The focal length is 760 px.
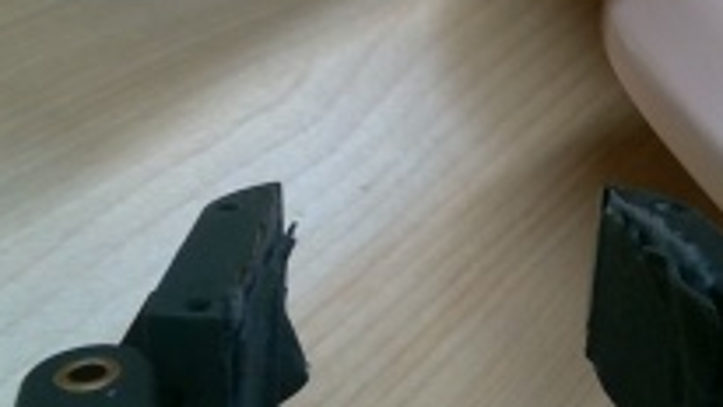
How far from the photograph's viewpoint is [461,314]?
0.625 feet

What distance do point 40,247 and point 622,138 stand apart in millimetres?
165

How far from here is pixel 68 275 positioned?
0.165 m

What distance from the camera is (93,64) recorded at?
0.188m

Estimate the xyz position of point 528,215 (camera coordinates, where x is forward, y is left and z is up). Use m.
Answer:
(0.209, -0.046, -0.003)

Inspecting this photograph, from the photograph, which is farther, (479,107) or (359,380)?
(479,107)

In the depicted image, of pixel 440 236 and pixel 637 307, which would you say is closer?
pixel 637 307

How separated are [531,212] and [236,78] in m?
0.087

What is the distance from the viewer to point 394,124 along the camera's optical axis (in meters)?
0.208

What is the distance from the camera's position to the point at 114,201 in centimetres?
17.5

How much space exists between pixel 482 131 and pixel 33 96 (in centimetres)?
11.7

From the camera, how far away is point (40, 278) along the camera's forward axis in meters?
0.163

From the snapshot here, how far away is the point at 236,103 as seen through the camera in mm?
195

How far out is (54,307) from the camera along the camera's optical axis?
0.531 feet

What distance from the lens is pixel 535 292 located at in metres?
0.200

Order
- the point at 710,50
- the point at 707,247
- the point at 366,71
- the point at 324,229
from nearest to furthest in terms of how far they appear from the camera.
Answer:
1. the point at 707,247
2. the point at 710,50
3. the point at 324,229
4. the point at 366,71

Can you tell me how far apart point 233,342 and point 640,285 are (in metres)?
0.048

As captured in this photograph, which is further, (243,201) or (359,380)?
(359,380)

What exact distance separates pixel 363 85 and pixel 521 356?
3.28 inches

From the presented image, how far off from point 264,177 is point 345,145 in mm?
24

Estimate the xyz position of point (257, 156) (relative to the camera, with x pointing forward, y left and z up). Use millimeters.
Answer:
(191, 26, 12)

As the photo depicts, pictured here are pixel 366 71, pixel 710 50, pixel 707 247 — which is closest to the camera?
pixel 707 247

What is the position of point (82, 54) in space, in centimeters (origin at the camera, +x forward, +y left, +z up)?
(18.8, 6.8, 3.6)
